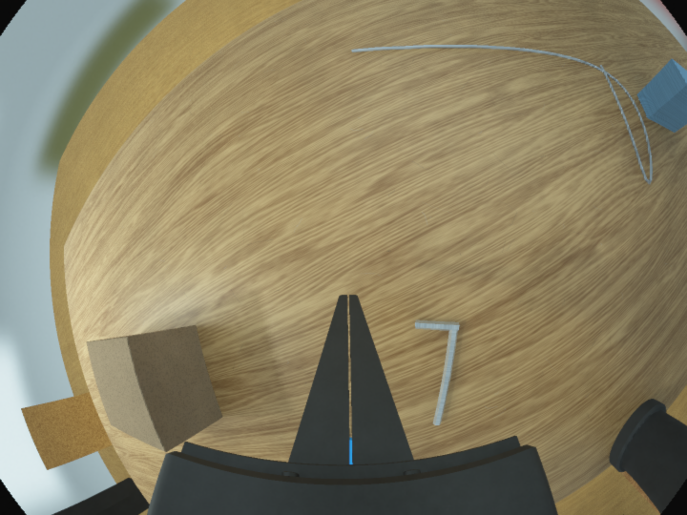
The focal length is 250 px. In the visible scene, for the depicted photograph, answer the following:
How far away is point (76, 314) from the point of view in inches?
13.08

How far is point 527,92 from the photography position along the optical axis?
15.8 centimetres

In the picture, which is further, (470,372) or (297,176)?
(297,176)

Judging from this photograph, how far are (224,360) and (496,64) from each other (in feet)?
1.295

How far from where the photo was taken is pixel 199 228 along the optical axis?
0.229 m

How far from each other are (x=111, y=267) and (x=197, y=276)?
0.745 ft

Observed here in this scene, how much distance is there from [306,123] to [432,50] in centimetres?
15.1

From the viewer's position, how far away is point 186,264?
0.231 m

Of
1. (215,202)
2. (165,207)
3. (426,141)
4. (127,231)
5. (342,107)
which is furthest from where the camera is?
(127,231)

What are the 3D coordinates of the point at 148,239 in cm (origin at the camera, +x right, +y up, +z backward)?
(-24.6, 2.2, -25.4)

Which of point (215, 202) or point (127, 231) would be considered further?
point (127, 231)

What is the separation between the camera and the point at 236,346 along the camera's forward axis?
0.209 meters

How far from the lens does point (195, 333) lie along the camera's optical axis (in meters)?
0.217

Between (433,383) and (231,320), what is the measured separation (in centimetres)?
18.0

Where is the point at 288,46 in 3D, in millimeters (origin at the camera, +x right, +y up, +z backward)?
(-66, 253, -226)

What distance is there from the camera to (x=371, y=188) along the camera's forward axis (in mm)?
189

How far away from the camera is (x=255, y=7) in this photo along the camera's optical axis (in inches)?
46.98
